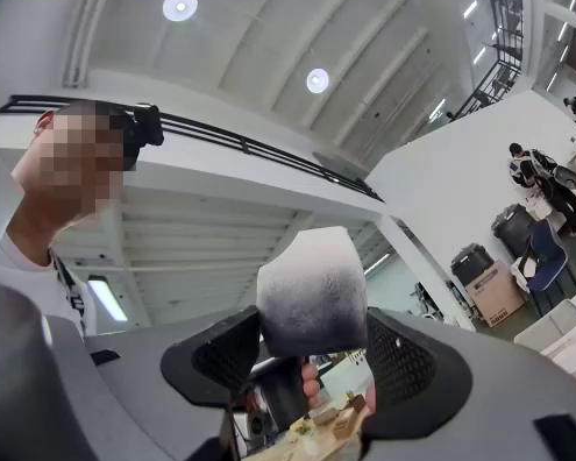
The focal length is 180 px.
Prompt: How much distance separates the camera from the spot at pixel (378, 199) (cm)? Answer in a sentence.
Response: The depth of the spot at pixel (378, 199) is 322.0 centimetres.

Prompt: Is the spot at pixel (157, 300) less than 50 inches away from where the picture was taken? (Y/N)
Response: N

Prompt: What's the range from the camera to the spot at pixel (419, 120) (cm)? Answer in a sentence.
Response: The distance from the camera to the spot at pixel (419, 120) is 510.1 centimetres.

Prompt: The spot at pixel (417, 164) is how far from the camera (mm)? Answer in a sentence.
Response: The distance from the camera to the spot at pixel (417, 164) is 2644 millimetres.

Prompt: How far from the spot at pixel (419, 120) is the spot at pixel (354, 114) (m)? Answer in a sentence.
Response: The straight-line distance between the spot at pixel (354, 114) and the spot at pixel (419, 120) is 3.210 metres.

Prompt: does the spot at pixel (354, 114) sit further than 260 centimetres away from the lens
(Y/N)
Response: Y

